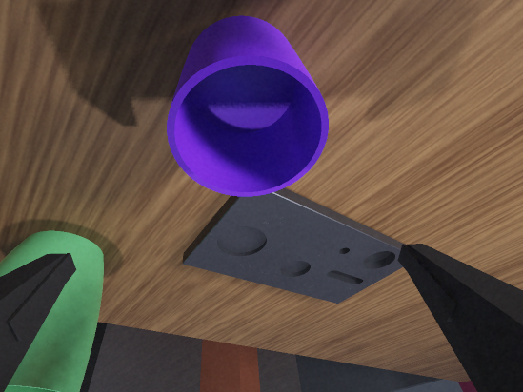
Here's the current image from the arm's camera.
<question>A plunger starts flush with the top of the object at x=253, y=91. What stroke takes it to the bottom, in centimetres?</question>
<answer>4.3 centimetres</answer>
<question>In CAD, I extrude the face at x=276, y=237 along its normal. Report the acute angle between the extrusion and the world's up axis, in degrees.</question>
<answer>0°</answer>
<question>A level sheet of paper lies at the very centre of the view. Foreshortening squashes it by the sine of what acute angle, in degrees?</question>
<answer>45°</answer>
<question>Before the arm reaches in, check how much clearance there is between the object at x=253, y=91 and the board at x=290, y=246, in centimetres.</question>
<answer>2.9 centimetres</answer>
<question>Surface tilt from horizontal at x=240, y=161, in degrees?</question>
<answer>88°</answer>
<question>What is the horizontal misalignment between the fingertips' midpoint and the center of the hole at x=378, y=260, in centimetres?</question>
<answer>17.2 centimetres</answer>
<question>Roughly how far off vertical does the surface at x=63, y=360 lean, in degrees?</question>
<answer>1°</answer>
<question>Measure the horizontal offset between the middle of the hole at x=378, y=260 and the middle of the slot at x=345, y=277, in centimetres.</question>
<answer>3.5 centimetres</answer>
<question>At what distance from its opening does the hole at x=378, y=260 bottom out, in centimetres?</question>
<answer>0.7 centimetres</answer>
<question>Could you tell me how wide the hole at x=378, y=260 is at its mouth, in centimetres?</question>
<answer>2.8 centimetres</answer>
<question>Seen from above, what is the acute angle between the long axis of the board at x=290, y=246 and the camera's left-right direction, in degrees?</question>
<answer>35°</answer>
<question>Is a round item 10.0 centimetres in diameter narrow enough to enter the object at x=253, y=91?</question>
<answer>no</answer>
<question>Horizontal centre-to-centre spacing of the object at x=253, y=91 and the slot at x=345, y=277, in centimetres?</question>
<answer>20.0 centimetres</answer>
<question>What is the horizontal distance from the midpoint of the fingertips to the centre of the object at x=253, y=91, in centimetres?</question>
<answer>2.6 centimetres</answer>
